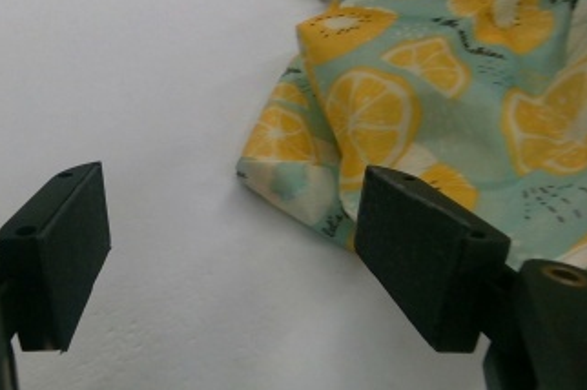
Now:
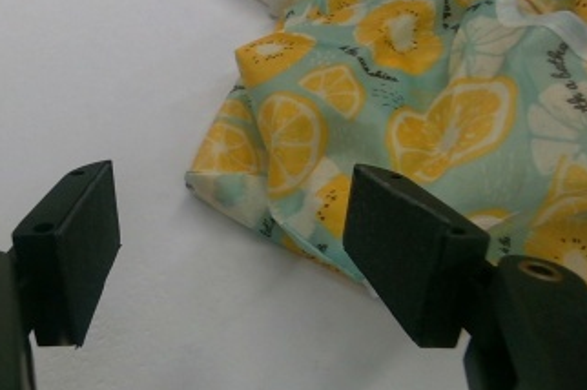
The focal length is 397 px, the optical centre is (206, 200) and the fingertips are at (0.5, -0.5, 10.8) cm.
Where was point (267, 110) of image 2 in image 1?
[342, 88]
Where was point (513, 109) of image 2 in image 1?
out of view
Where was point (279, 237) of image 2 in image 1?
[345, 238]
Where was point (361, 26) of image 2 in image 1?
out of view
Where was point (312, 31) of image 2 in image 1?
[389, 5]
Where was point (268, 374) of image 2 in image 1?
out of view
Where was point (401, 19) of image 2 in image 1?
out of view
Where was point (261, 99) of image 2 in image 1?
[334, 76]
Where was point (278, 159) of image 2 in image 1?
[356, 144]
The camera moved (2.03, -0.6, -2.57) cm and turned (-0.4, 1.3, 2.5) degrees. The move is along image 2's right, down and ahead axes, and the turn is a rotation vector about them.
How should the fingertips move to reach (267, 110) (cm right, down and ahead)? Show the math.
Match in image 1: (342, 88)
Lens distortion: small
Without the rotation = (342, 88) rotated by (0.4, -1.3, -2.5) degrees = (327, 80)
Shift in x = 327 - 267 = 60 px
Pixels from centre = 327 - 206 = 121 px
Depth = (focal length * move right - pixels from centre * move ahead) / shift = (397 * 2.03 - 121 * (-2.57)) / 60 = (805.91 - (-310.97)) / 60 = 1116.88 / 60 = 18.6 cm
Right of the camera = (x - centre x) * depth / focal length = (267 - 206) * 18.6 / 397 = 2.9 cm
Down from the camera = (y - centre y) * depth / focal length = (110 - 200) * 18.6 / 397 = -4.2 cm
From the fingertips = (right, down, depth) - fingertips = (2.9, -4.2, 18.6) - (0.5, -0.5, 10.8) = (2.4, -3.7, 7.8) cm
Would closing now pinch that exact spot? no
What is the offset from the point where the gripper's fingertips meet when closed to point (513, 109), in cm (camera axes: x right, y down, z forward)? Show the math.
Match in image 1: out of view, so can't triangulate
Depth: about 15.8 cm
Right of the camera: about 12.4 cm
Down from the camera: about -3.7 cm
From the fingertips = (right, down, depth) - fingertips = (12.4, -3.7, 15.8) - (0.5, -0.5, 10.8) = (11.9, -3.2, 5.0) cm
Would closing now pinch that exact spot? no
